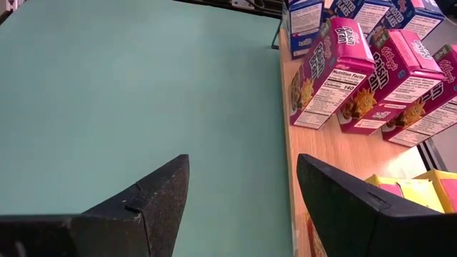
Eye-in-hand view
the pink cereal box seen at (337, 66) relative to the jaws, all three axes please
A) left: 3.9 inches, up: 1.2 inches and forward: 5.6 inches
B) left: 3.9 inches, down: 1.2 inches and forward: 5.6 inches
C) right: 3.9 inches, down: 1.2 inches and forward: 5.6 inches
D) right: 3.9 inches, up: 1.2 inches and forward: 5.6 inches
D)
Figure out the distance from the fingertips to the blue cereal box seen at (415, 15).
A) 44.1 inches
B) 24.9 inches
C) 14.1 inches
C)
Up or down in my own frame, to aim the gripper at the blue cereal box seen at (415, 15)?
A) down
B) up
B)
